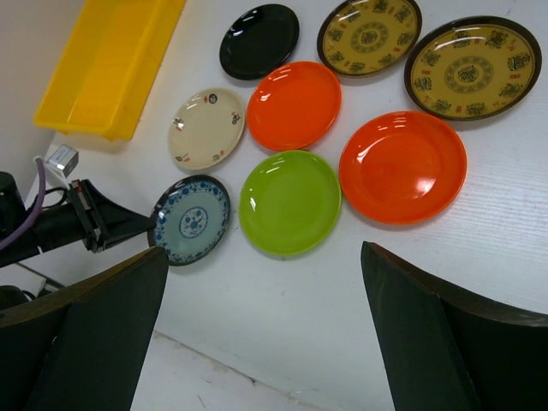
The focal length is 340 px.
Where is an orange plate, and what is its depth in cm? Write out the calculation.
Pixel: (402, 167)
Edges: (340, 167), (466, 167)
Size in the image = 466 - 340 = 126 px
Real size ~ 14.8 cm
Depth = focal length * real size / size in the image = 340 * 14.8 / 126 = 39.9 cm
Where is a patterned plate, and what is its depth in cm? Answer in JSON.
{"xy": [191, 213], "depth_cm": 53.7}
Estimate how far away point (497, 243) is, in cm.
36.8
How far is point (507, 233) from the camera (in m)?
0.367
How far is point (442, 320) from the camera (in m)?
0.077
